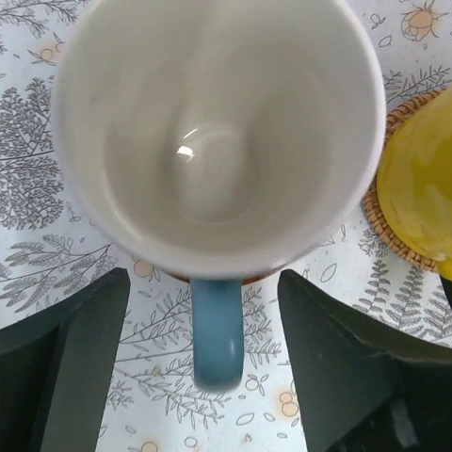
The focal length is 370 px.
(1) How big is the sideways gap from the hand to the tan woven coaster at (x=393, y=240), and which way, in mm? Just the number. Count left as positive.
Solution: -100
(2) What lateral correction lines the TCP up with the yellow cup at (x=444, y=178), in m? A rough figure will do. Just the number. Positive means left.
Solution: -0.09
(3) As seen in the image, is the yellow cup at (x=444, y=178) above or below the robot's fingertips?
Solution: above
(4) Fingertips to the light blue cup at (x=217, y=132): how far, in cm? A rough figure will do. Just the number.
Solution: 6
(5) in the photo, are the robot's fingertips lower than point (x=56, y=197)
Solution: yes
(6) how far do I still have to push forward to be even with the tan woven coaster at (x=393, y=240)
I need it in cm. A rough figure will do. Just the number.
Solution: 4
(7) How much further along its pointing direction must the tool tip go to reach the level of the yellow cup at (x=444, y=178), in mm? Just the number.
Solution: 14
